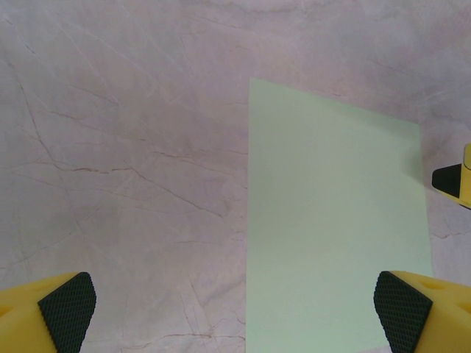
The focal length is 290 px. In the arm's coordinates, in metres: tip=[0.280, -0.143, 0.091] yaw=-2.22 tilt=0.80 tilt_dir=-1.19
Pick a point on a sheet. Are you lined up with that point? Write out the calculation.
Sheet: at (334, 228)
Going straight down, the gripper lands at: (168, 267)
Offset right in the picture: about 0.122 m
Offset up in the picture: about 0.021 m
Picture right, in the arm's axes = (cos(yaw), sin(yaw)) = (cos(-2.22), sin(-2.22)) = (-0.605, -0.797)
Picture up, in the arm's axes = (-sin(yaw), cos(yaw)) = (0.797, -0.605)
Move = offset right * picture right + offset up * picture up = 0.122 * (-0.605, -0.797) + 0.021 * (0.797, -0.605) = (-0.057, -0.110) m
New position = tip + move = (0.280, -0.143) + (-0.057, -0.110) = (0.223, -0.253) m
Distance to move = sqrt((-0.057)^2 + (-0.110)^2) = 0.124 m
Lined up (within 0.02 m)? 0.124 >= 0.02, so no
